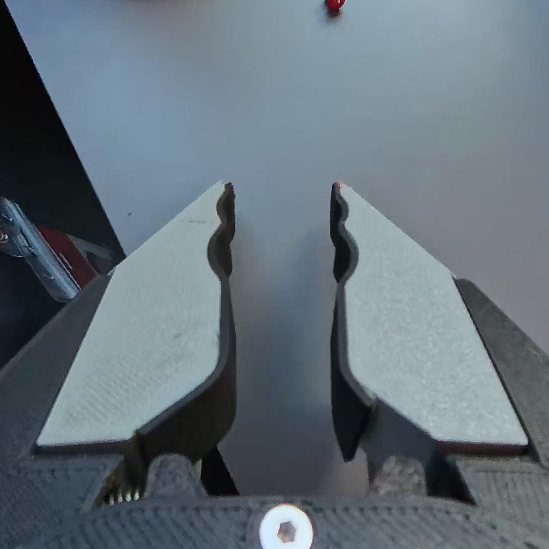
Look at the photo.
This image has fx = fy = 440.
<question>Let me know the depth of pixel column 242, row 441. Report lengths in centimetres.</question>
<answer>14.3 cm</answer>
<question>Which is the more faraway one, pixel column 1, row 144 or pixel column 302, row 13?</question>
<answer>pixel column 1, row 144</answer>
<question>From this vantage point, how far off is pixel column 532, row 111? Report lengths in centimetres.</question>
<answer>16.6 cm</answer>
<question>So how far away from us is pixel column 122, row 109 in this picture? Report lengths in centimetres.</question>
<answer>17.0 cm</answer>
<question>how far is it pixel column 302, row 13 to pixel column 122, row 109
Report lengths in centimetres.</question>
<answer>8.6 cm</answer>
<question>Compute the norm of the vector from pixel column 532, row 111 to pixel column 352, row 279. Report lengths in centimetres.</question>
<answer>13.0 cm</answer>
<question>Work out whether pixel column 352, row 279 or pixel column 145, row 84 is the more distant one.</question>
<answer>pixel column 145, row 84</answer>
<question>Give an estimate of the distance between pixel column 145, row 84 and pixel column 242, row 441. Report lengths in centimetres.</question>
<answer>13.7 cm</answer>
